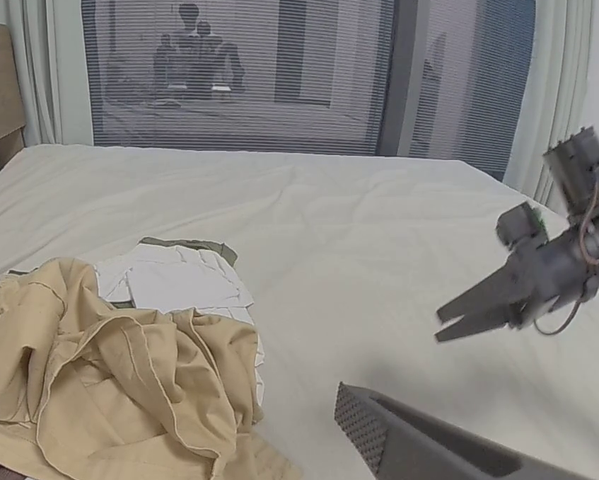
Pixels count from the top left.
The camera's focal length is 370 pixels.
how far between the spot at column 17, row 260 and the spot at column 37, row 18
a. 95.2 cm b. 143.0 cm
a
Now determine: the spot at column 366, row 272 or the spot at column 394, row 410, which is farther from the camera?
a. the spot at column 366, row 272 b. the spot at column 394, row 410
a
I want to know how far the spot at column 135, row 119 is from the camera.
a. 305.0 cm b. 454.7 cm c. 137.2 cm d. 204.5 cm
c
How much further away from here is the spot at column 102, row 0 than the spot at column 22, row 372?
a. 86.9 cm b. 44.1 cm
a
The spot at column 37, row 18 is less than 47 cm from camera, true?
a. No b. Yes
a
How far from the spot at column 366, row 272 is the spot at column 135, row 119?
a. 167.4 cm b. 116.5 cm
b
Find the distance between the spot at column 17, row 260 and the camera.
a. 71.2 cm b. 48.7 cm
b
